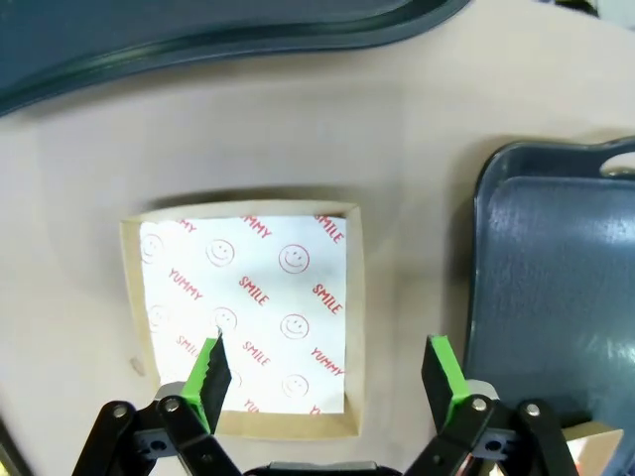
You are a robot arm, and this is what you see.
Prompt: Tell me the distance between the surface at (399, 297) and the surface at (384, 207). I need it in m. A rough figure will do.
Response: around 0.06 m

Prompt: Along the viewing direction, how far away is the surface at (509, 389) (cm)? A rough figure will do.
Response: around 22 cm

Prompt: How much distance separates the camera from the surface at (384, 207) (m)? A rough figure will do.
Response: around 0.20 m

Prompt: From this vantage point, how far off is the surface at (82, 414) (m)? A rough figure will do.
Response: around 0.25 m

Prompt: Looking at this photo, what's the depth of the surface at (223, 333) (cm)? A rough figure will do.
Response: around 22 cm

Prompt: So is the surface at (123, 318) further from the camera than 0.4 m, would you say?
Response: no

